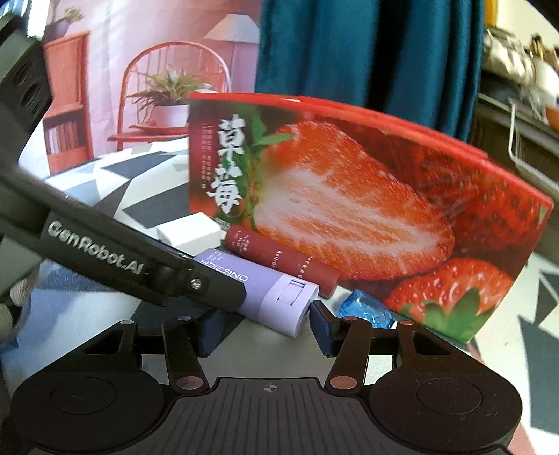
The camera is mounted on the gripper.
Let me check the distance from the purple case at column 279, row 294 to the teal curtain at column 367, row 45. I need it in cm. It's about 47.3 centimeters.
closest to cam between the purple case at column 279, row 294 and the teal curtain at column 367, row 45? The purple case is nearer.
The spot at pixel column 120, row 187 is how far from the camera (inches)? Depth: 12.7 inches.
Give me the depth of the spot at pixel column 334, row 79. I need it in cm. Estimated at 41.7 centimeters.
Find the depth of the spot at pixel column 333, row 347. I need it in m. 0.096 meters or so.
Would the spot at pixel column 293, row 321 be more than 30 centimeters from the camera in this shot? no
